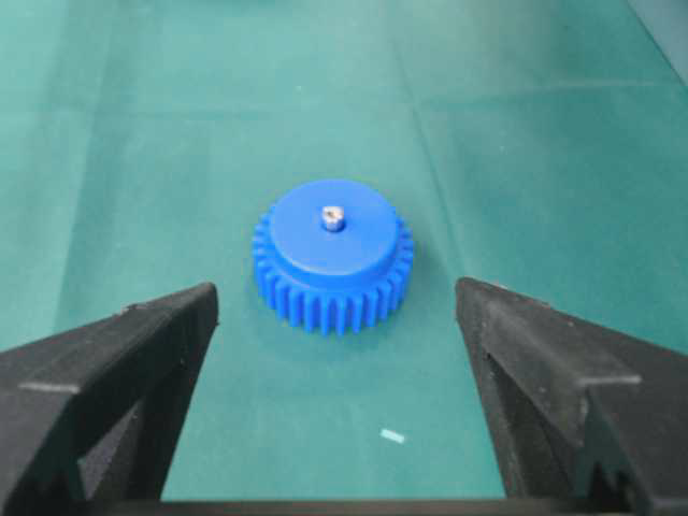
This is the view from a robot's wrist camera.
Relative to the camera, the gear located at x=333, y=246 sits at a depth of 37.9 cm.
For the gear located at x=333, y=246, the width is 8.9 cm.
